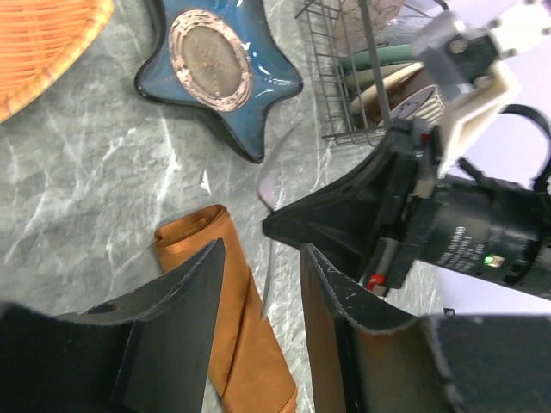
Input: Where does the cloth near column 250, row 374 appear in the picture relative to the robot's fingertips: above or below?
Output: Below
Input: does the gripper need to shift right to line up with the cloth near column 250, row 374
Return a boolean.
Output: False
